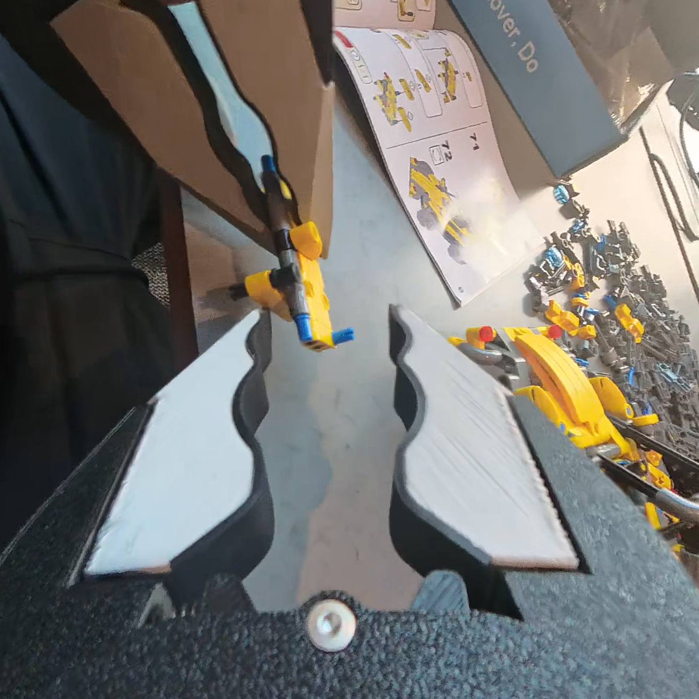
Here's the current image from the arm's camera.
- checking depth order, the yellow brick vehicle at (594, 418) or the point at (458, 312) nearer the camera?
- It looks like the yellow brick vehicle at (594, 418) is nearer.
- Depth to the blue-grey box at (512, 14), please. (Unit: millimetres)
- Somewhere near 327 mm.
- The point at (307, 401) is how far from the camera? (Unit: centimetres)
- The camera is 17.9 cm from the point at (307, 401).
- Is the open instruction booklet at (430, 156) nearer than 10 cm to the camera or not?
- No.
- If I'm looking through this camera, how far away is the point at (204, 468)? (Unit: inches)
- It's roughly 3.0 in from the lens.
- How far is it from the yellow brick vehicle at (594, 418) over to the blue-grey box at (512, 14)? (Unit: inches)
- They're about 12.2 in apart.
